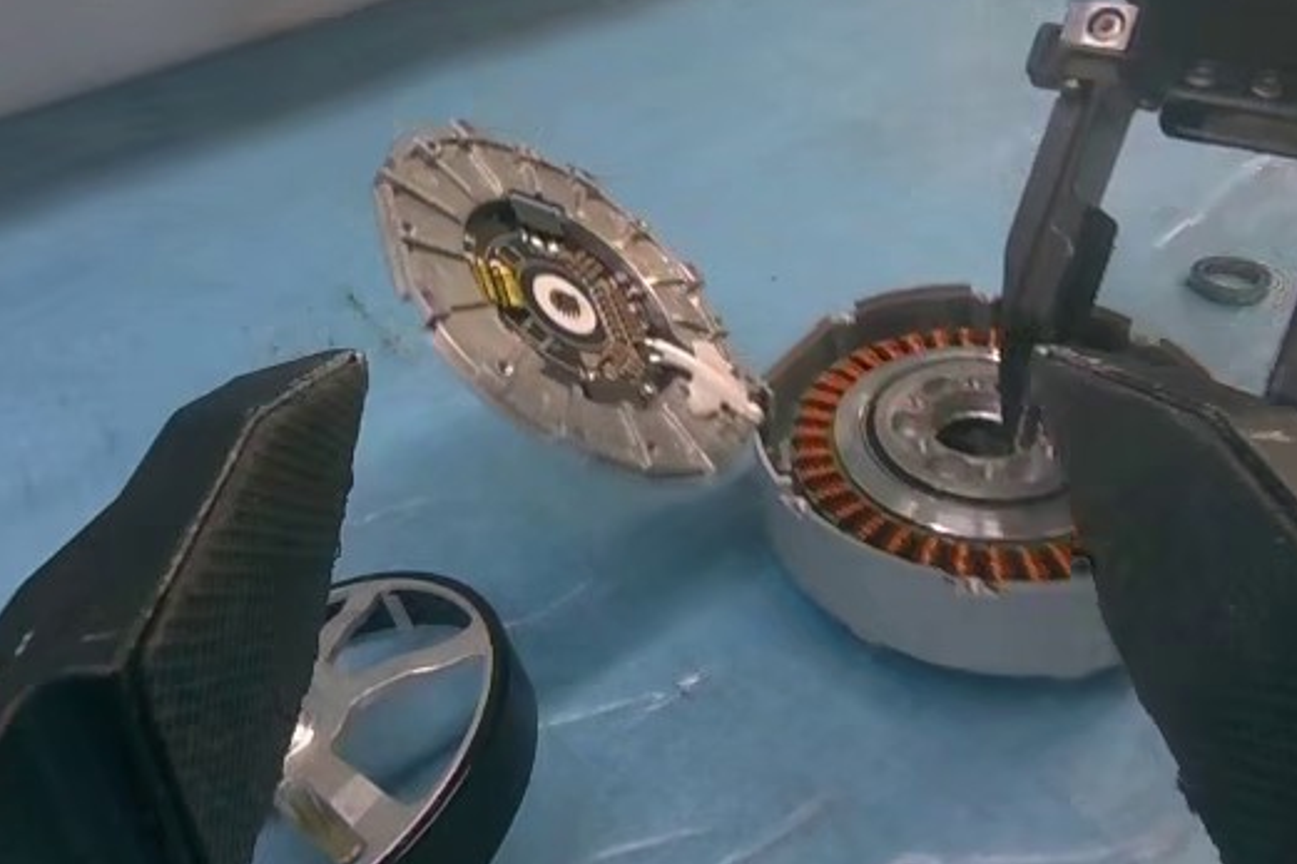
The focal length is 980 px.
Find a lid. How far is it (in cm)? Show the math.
Location: (583, 329)
Edge pixels: (394, 149), (723, 461)
Apparent span = √((723 - 394)² + (461 - 149)²) = 453 px
Real span ≈ 9.7 cm
Distance from the camera = focal length · real span / apparent span = 980 · 9.7 / 453 = 21.0 cm
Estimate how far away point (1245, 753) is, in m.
0.069
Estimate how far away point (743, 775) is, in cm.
18.2
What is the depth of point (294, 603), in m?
0.082
